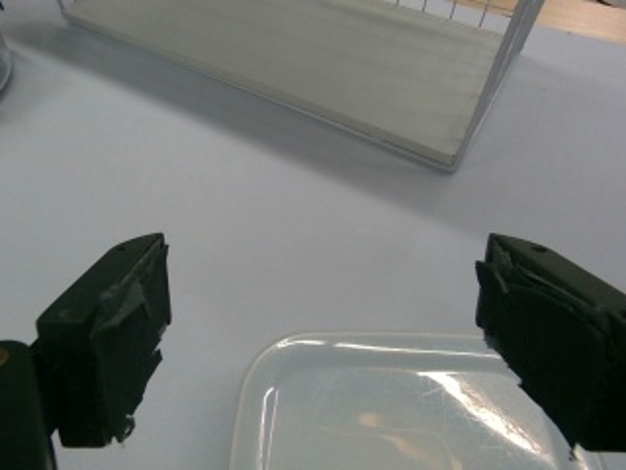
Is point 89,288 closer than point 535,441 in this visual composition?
Yes

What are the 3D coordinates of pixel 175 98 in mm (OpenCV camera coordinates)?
(-114, -112, 343)

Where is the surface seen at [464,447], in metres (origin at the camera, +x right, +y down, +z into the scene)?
(0.072, 0.102, 0.208)

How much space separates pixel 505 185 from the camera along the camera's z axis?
11.69 inches

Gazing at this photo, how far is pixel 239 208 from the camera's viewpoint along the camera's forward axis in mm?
284

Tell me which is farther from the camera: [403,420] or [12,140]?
[12,140]

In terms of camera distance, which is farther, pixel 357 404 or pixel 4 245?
pixel 4 245

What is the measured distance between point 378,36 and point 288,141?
0.435 ft

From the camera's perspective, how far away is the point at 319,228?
27.6 centimetres

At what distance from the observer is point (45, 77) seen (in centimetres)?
35.9

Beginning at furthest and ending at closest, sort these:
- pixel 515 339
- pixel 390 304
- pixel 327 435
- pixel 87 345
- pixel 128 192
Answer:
pixel 128 192 → pixel 390 304 → pixel 327 435 → pixel 515 339 → pixel 87 345

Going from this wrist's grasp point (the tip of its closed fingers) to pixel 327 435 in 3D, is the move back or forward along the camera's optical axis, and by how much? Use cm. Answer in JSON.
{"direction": "forward", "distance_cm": 9.4}

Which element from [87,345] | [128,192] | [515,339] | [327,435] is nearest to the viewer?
[87,345]

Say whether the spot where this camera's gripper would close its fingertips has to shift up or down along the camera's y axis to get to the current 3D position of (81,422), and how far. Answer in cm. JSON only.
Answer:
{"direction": "down", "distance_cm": 2.3}

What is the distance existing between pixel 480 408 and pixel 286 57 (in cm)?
28.9

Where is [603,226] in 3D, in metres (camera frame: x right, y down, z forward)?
(0.183, -0.006, 0.280)

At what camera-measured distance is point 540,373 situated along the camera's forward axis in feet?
0.264

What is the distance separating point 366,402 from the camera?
8.42 inches

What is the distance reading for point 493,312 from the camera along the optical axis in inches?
3.60

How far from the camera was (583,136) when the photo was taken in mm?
323

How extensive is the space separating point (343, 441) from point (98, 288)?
0.173 metres

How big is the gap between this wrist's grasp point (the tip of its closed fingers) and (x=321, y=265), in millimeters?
149

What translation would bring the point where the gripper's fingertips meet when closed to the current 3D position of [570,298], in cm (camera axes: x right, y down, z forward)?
(4.1, 0.4, -3.9)

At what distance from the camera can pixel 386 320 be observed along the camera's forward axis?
9.57 inches

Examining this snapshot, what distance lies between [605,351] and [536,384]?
0.057 ft

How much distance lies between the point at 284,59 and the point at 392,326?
23.4cm

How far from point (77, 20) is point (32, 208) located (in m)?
0.217
